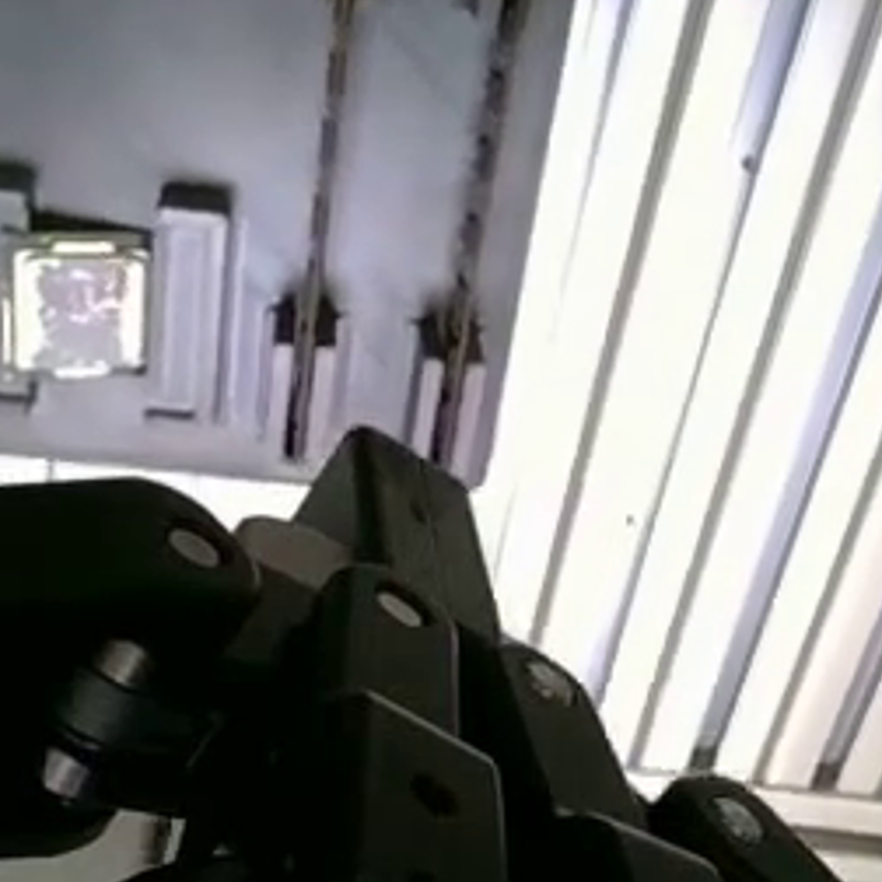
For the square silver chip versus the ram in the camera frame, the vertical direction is down.
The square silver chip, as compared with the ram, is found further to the left in the image.
